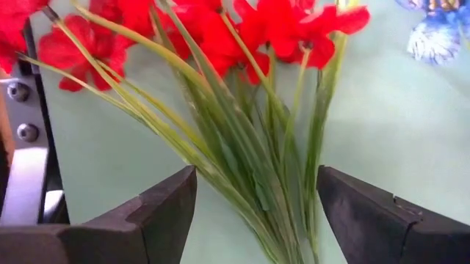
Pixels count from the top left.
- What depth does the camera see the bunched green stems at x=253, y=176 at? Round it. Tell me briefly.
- Approximately 5in.
